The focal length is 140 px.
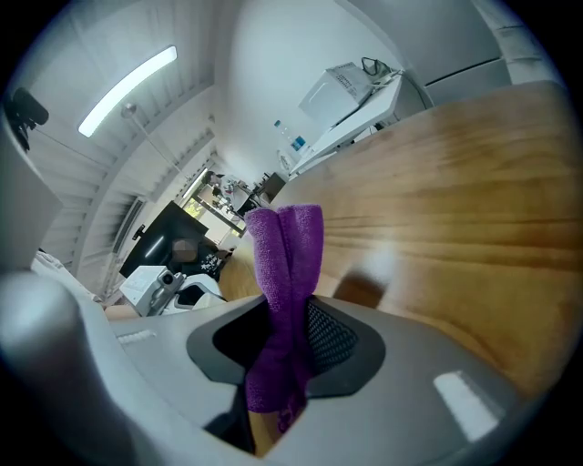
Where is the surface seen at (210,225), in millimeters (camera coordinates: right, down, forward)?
(-2799, -169, 4586)

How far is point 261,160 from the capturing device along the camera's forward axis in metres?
3.025

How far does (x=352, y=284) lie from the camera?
0.387 ft

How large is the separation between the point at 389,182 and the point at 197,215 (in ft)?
17.616

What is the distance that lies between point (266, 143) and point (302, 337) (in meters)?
2.979

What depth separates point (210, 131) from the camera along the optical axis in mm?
3108

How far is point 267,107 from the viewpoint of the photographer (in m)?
1.699

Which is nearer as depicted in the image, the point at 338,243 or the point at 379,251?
the point at 379,251

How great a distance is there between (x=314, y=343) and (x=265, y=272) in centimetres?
6.4

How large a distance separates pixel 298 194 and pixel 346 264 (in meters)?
0.359

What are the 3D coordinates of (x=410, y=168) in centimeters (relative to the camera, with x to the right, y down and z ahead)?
(15.8, -7.9, 13.5)

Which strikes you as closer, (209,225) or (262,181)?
(262,181)

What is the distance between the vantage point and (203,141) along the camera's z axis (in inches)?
122.89

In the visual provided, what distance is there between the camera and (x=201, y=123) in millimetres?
2517

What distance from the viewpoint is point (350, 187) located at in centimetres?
22.5

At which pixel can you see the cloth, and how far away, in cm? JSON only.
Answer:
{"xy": [287, 259], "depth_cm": 10.1}

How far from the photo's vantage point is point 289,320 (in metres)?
0.092

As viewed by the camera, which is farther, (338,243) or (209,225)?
(209,225)
